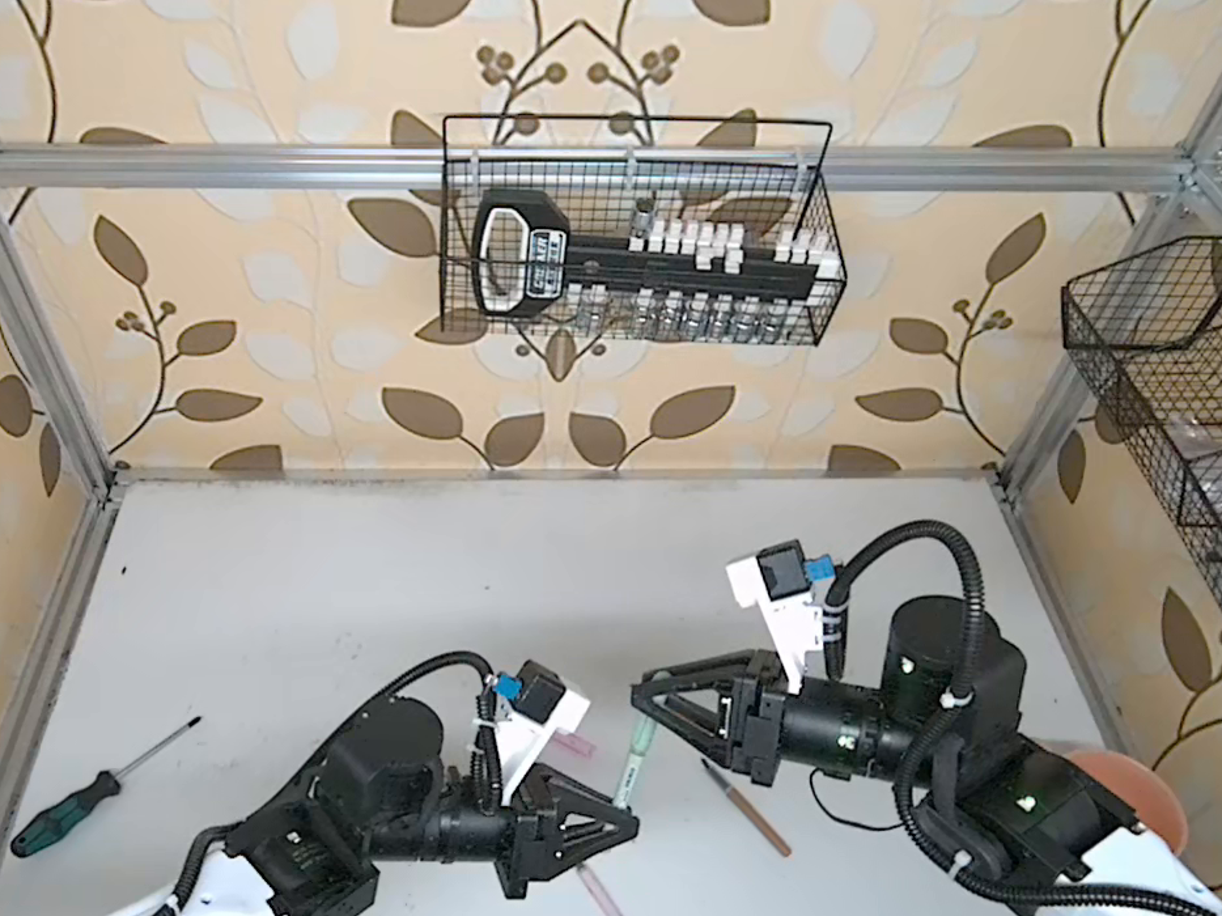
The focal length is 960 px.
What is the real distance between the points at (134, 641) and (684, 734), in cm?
69.2
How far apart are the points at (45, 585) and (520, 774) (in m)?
0.79
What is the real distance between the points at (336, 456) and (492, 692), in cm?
67.3
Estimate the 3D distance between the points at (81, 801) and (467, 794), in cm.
48.4
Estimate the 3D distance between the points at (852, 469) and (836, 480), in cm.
5.2
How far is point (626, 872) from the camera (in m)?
0.90
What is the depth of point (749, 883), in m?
0.92
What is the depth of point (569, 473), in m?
1.25
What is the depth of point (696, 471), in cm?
123.9
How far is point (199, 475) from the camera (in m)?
1.24
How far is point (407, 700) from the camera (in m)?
0.61
